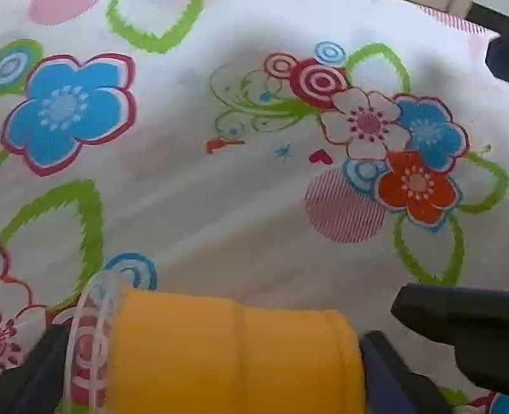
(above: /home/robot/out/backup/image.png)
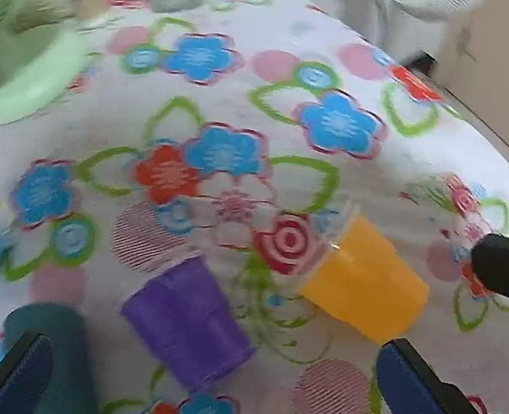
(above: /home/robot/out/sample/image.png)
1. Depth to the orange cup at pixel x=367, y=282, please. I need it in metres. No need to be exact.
0.22 m
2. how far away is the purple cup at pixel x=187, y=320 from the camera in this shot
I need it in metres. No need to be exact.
0.22 m
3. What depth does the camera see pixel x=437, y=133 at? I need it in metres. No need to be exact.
0.35 m
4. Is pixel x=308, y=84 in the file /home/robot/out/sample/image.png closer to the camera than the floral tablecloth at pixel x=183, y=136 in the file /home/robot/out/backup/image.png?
nope
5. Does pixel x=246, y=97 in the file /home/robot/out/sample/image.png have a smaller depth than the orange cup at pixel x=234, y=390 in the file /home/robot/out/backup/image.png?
nope
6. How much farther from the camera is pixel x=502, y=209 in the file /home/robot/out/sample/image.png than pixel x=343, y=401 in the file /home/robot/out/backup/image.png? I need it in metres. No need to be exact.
0.22 m
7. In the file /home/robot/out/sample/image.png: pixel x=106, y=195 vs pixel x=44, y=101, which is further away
pixel x=44, y=101
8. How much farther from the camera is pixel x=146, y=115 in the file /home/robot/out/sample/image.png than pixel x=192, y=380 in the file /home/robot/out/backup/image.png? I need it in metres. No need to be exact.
0.28 m
